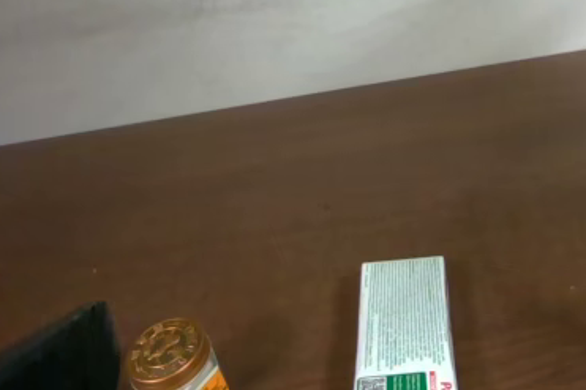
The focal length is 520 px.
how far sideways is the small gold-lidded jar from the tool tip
Left 9.0 centimetres.

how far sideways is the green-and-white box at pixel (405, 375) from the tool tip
Right 1.8 centimetres.

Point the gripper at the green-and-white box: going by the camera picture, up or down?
Down.

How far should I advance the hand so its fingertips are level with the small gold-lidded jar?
9.5 centimetres.

